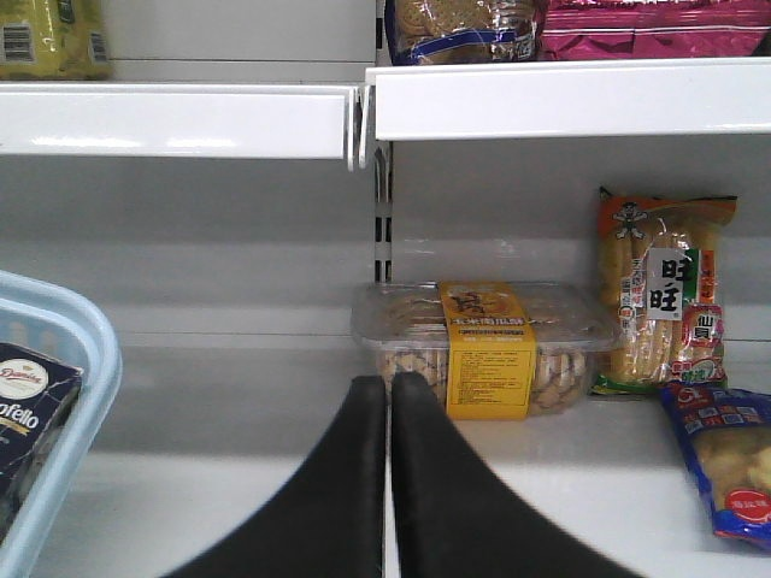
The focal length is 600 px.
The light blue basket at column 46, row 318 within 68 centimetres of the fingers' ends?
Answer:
yes
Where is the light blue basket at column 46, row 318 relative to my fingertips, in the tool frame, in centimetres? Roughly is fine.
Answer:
left by 18 centimetres, down by 7 centimetres, forward by 20 centimetres
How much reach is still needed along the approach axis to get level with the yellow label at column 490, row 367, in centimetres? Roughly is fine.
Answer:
35 centimetres
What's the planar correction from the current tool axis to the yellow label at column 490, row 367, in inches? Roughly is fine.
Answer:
right by 4 inches, down by 8 inches
